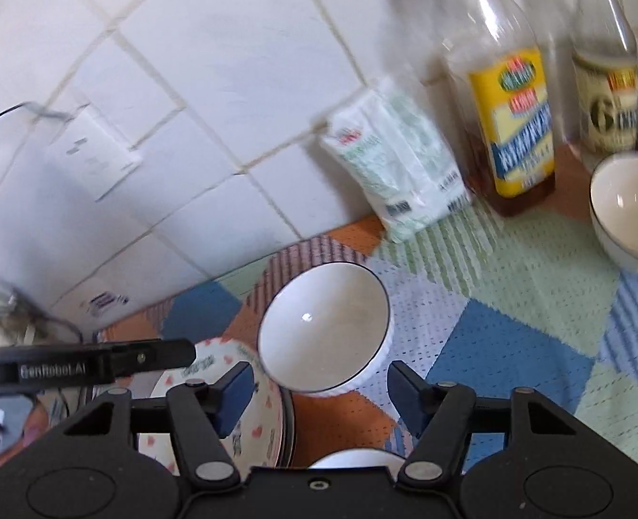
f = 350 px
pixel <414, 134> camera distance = 29.6 cm
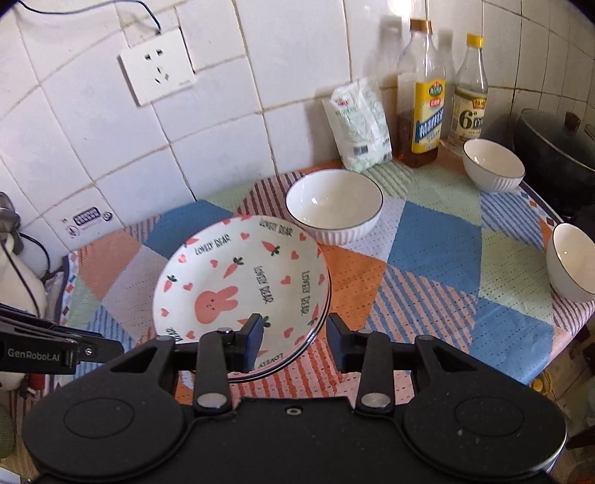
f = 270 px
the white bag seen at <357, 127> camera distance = 38.1 cm
